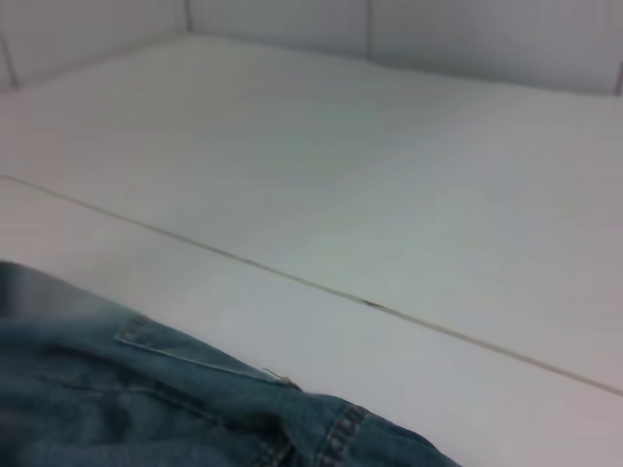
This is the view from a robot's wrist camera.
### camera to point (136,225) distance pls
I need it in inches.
20.3 inches

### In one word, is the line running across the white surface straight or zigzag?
Straight

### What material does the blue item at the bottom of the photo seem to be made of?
Denim fabric

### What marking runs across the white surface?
A thin brownish line

